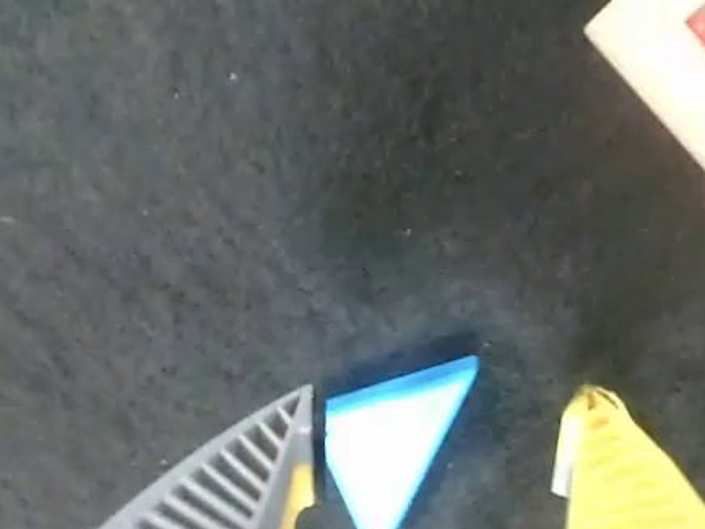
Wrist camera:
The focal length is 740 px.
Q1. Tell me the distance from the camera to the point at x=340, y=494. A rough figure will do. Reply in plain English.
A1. Around 6 in.

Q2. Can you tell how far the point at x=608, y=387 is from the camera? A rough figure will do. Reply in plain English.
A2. 5 in or so.

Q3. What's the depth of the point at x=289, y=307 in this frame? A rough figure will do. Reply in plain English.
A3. Estimated at 5 in.

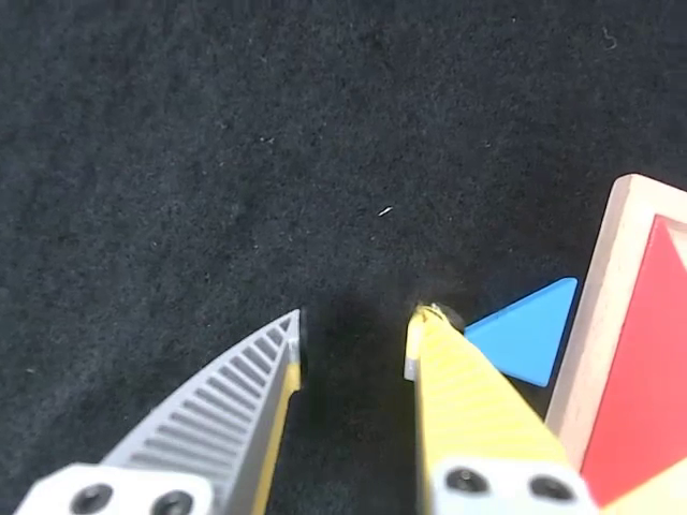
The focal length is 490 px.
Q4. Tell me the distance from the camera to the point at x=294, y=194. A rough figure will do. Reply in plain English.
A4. Around 6 in.

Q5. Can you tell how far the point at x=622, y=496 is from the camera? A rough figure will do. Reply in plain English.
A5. 6 in or so.

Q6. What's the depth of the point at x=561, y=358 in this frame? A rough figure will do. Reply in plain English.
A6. Estimated at 6 in.

